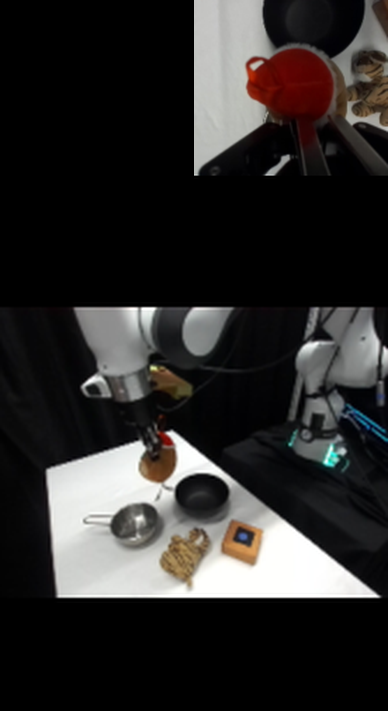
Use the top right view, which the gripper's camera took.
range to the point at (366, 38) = 370 millimetres
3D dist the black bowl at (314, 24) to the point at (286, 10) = 66 millimetres
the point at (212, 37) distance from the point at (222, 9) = 65 millimetres
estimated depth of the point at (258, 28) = 360 millimetres
